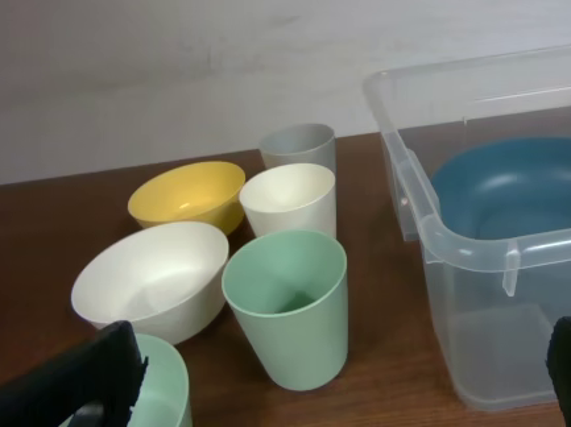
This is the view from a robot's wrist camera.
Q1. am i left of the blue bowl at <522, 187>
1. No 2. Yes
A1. 2

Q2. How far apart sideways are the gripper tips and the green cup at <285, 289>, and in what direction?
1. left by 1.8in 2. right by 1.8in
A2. 1

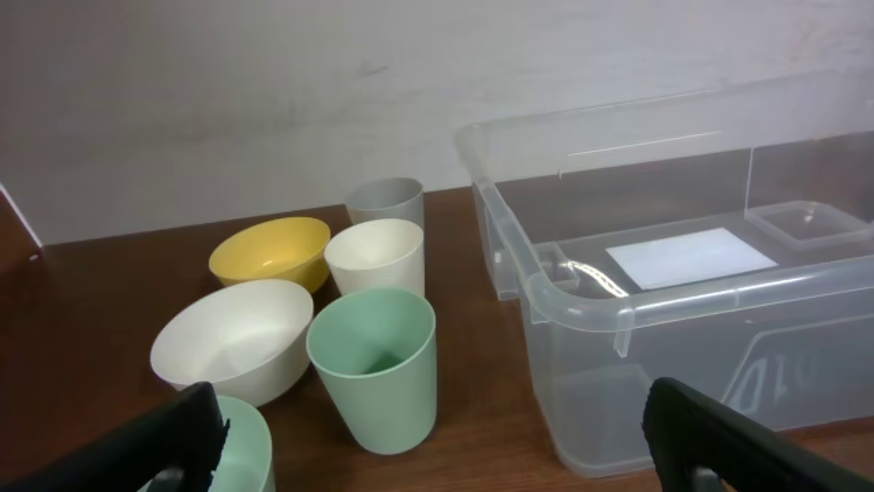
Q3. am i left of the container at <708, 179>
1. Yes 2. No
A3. 1

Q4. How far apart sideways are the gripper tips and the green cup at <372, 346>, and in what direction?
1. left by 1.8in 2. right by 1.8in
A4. 1

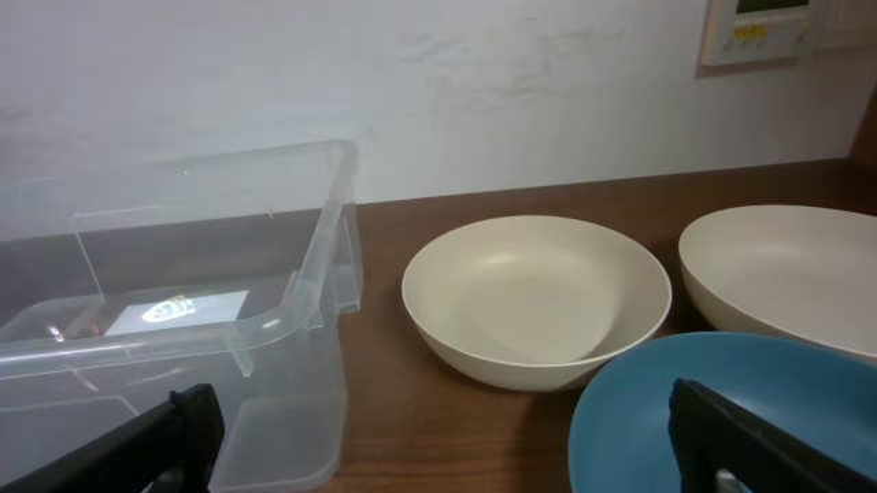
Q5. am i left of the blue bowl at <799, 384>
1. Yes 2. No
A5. 1

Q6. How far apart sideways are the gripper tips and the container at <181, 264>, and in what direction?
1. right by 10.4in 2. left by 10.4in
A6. 2

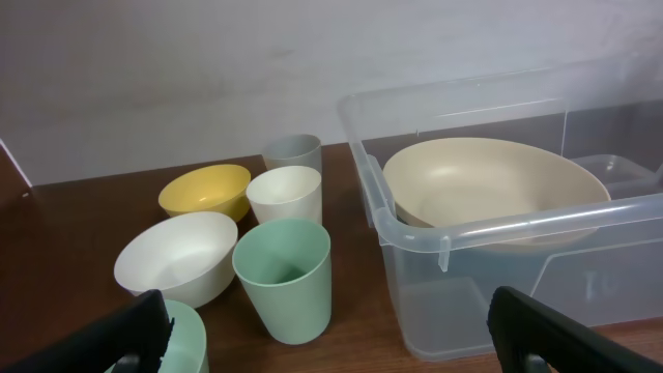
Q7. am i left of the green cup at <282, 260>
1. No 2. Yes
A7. 1

